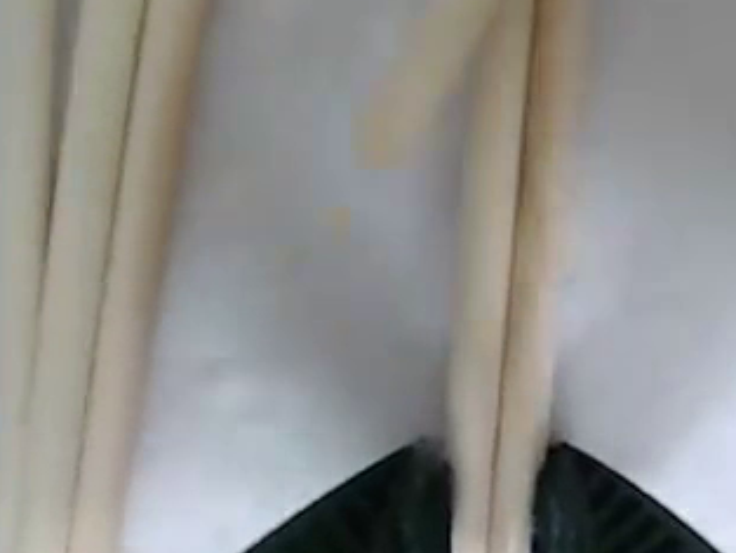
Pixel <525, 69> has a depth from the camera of 4.7 inches.
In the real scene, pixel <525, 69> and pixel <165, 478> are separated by 2.9 inches, point to point.
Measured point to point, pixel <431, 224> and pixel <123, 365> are 1.7 inches apart.
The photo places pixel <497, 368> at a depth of 5.2 inches.
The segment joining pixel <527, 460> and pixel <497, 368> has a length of 0.5 inches.
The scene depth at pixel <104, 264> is 5.4 inches.
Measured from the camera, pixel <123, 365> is 5.5 inches away.
